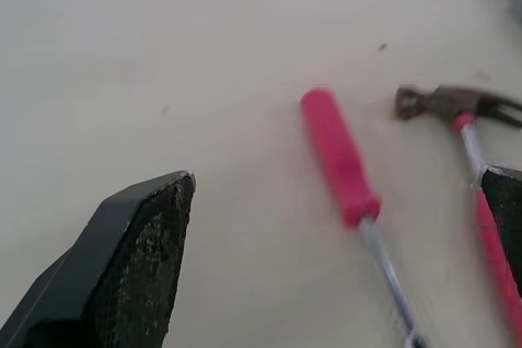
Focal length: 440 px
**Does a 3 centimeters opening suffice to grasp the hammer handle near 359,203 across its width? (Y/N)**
Y

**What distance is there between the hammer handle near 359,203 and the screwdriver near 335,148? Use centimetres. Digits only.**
3.5

